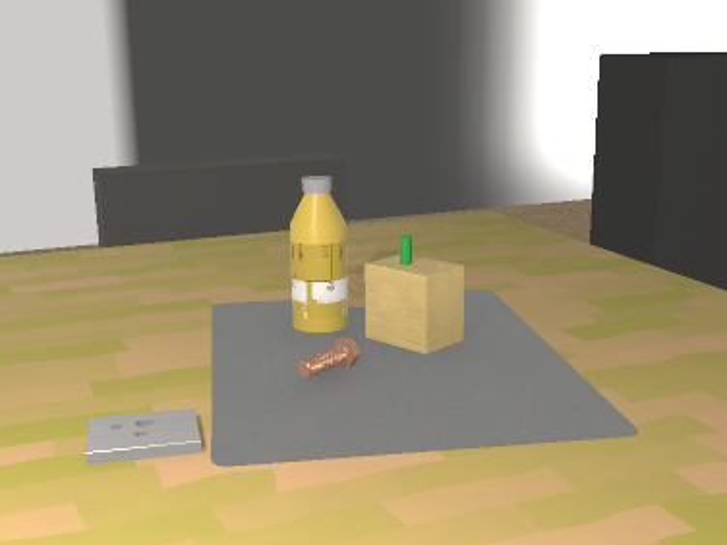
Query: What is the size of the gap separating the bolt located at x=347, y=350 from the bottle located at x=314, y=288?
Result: Around 8.9cm
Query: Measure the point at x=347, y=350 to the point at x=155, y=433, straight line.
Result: Around 22.1cm
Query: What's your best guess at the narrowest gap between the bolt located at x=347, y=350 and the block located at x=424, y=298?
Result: Around 6.5cm
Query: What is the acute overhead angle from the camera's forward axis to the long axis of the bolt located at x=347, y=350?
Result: Around 38°
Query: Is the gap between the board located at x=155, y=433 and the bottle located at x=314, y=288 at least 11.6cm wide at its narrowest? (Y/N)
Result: Y
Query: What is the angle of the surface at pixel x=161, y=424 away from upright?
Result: Around 89°
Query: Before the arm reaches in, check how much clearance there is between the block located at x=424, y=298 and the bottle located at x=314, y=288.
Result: Around 3.7cm
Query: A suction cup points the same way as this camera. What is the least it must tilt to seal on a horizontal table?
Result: Around 76°
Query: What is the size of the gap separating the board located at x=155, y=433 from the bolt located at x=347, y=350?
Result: Around 11.4cm
